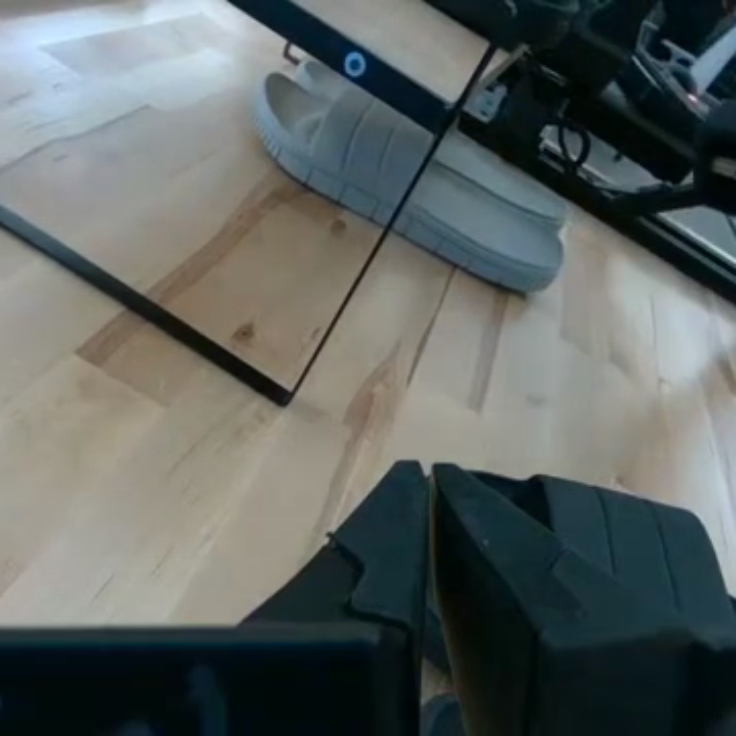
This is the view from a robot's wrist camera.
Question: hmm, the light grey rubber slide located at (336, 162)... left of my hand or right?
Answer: Left.

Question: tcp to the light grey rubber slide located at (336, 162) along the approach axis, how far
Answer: 41.7 centimetres.

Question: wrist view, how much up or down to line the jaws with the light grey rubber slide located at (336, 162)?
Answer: 3.6 centimetres up.

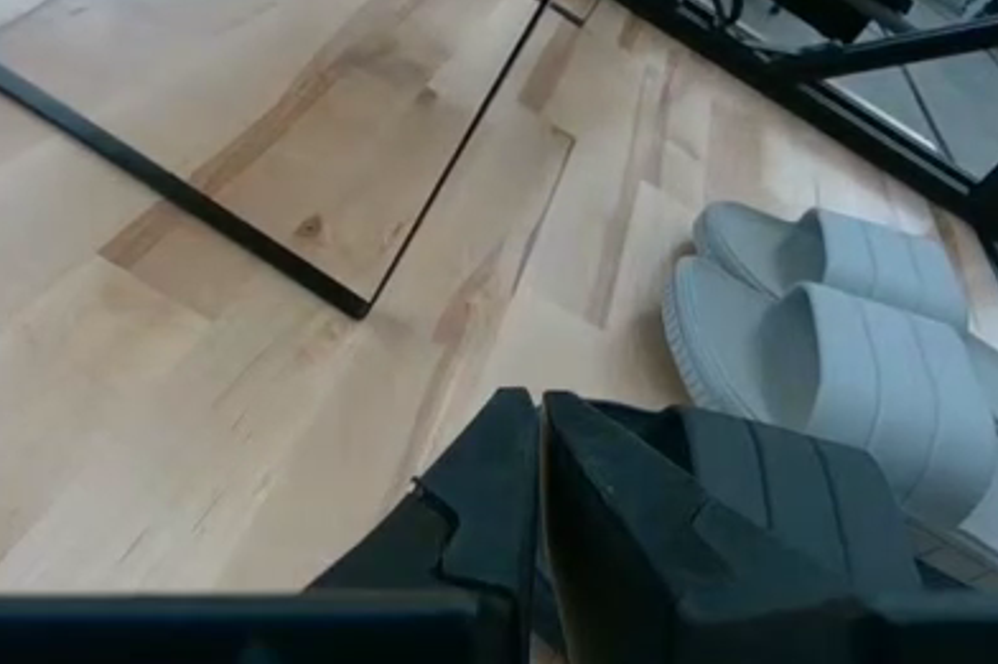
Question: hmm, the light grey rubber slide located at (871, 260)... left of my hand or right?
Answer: Right.

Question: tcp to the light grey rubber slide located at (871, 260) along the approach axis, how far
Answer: 29.9 centimetres.

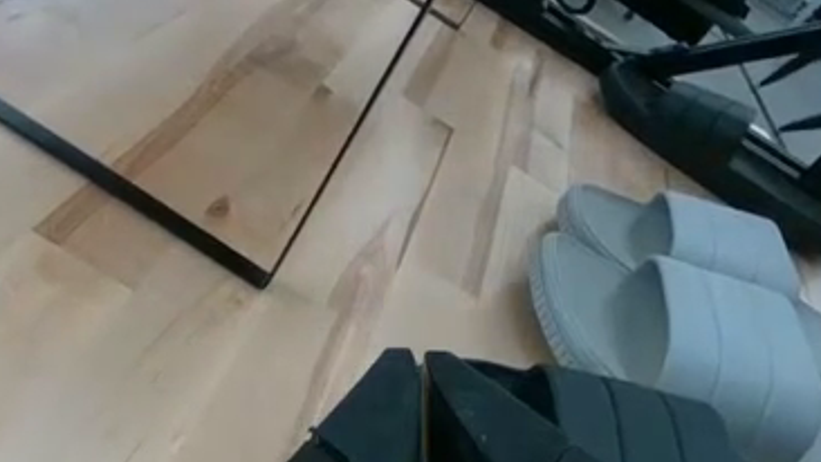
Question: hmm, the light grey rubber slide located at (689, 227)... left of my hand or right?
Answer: Right.

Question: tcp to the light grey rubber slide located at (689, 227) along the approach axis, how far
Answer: 30.2 centimetres.

